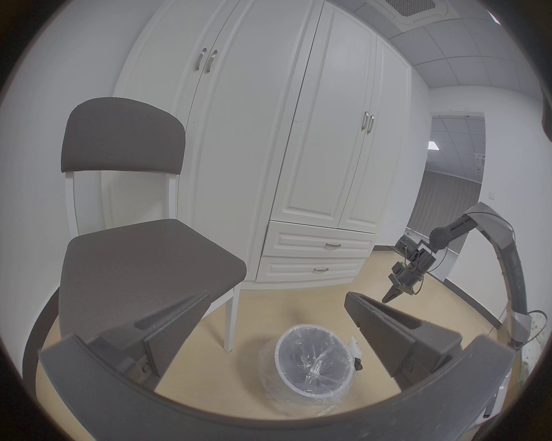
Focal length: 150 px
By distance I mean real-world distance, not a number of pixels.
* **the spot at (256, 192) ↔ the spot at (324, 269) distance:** 0.643 metres
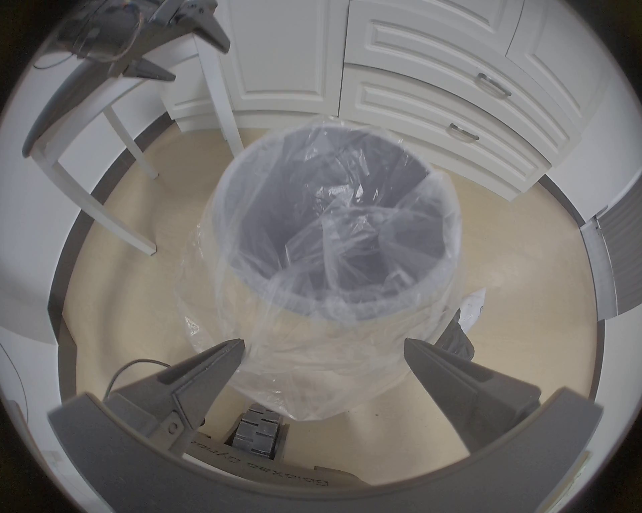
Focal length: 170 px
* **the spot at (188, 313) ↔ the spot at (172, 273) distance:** 0.119 metres
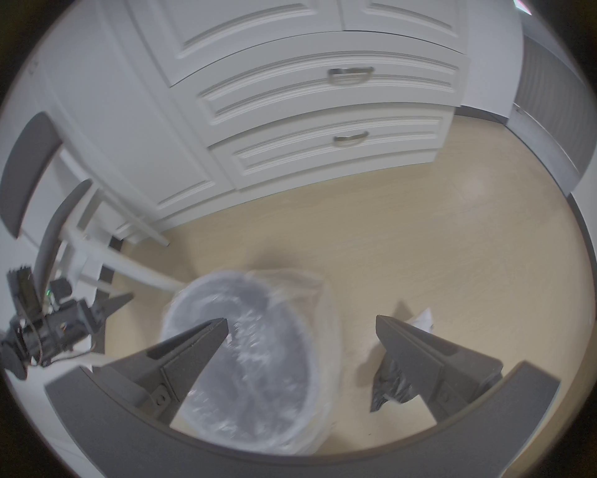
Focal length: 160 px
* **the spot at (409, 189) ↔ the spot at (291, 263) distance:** 0.478 metres
